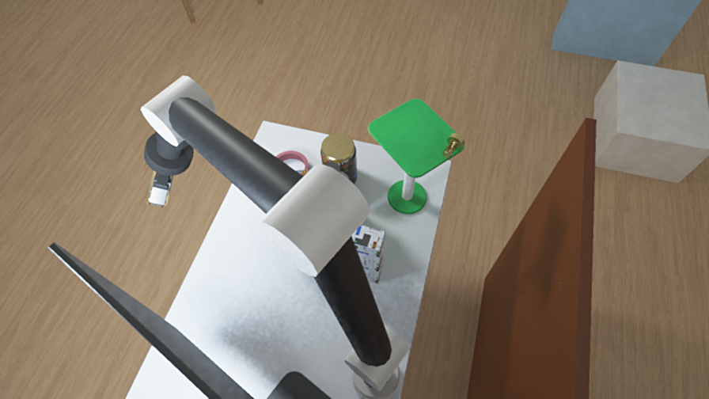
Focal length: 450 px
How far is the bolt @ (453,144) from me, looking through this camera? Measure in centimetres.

81.9 cm

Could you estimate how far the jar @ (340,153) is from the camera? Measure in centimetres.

97.5 cm

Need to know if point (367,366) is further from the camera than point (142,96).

No

